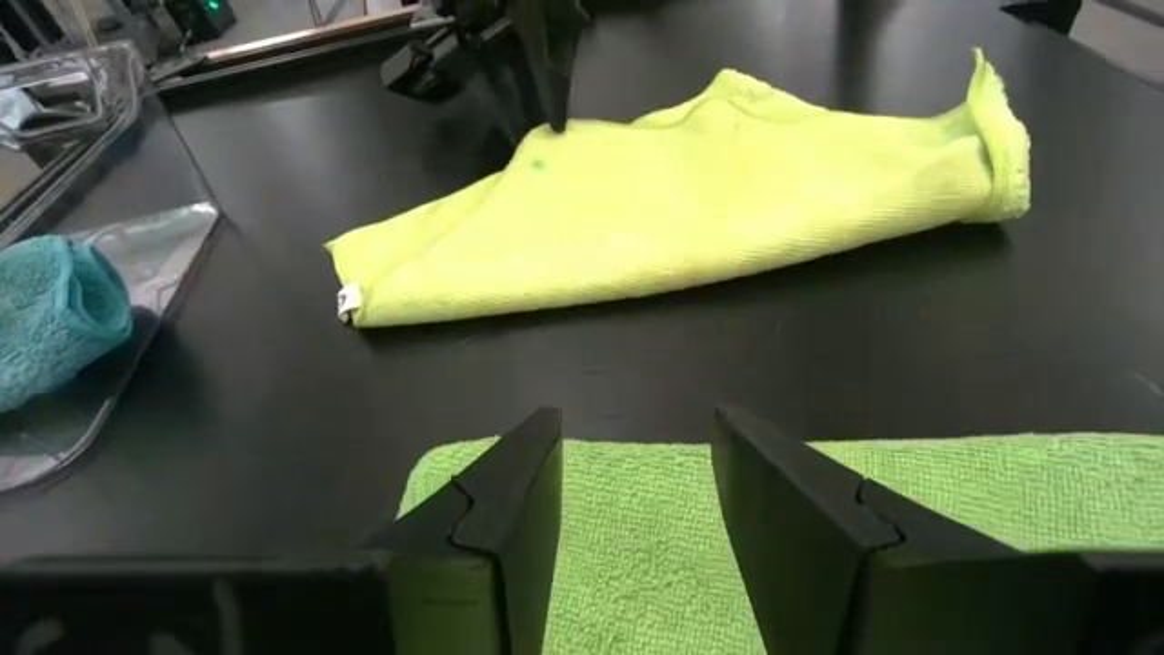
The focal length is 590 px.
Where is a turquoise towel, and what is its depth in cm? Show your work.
Location: (66, 321)
Endpoints: (66, 241), (66, 381)
Span in the image = 381 - 241 = 140 px
Actual span ≈ 7.1 cm
Distance from the camera = focal length * actual span / span in the image = 590 * 7.1 / 140 = 29.9 cm
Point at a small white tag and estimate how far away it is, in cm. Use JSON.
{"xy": [350, 297], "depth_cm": 28.3}
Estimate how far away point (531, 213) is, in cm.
31.2
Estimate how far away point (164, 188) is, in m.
0.400
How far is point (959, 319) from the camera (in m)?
0.222
